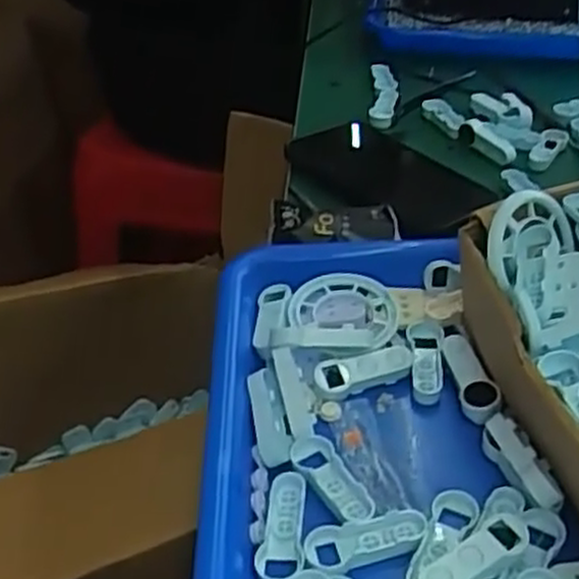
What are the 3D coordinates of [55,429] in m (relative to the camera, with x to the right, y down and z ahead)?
(-0.244, 0.147, 0.879)

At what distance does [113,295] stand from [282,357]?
1.443ft

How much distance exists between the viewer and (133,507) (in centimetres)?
58.3

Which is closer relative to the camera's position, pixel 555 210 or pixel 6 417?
pixel 555 210

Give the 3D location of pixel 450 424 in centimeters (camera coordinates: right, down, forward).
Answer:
(7.6, 6.4, 37.7)

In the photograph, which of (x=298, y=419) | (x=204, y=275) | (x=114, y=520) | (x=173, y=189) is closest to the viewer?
(x=298, y=419)

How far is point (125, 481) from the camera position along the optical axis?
2.049 ft

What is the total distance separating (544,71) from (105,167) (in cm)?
56.8

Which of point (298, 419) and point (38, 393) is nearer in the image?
point (298, 419)

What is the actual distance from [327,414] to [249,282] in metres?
0.092

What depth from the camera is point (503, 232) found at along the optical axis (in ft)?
1.150

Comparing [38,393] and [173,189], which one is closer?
[38,393]

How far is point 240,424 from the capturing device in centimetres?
36.4

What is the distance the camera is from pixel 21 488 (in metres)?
0.639

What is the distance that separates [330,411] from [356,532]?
2.57 inches

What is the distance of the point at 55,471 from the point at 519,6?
548 mm

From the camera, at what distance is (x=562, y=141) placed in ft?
1.815

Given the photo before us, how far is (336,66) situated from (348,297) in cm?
36.2

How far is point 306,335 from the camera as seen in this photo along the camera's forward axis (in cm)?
38.8

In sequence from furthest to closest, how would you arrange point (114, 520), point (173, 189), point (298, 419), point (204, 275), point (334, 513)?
point (173, 189) > point (204, 275) > point (114, 520) > point (298, 419) > point (334, 513)

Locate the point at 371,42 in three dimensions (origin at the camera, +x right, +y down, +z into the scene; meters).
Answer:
(0.073, -0.220, 0.708)

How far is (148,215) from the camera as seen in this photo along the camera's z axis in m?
0.960

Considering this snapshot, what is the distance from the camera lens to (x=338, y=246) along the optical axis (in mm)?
439
